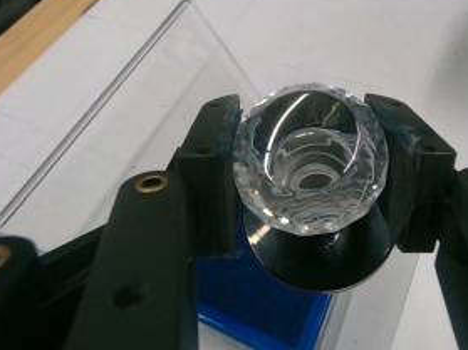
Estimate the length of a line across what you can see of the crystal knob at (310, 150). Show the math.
Actual span ≈ 4.2 cm
Opposite edges: (310, 84), (310, 235)
Apparent span = 235 - 84 = 151 px
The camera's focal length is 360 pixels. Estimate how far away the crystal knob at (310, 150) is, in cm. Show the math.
Distance = focal length * actual span / apparent span = 360 * 4.2 / 151 = 10.0 cm
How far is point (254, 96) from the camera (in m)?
0.267
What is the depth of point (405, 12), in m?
0.297
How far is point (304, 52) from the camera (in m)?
0.286
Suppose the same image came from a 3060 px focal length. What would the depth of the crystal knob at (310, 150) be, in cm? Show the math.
Distance = focal length * actual span / apparent span = 3060 * 4.2 / 151 = 85.1 cm
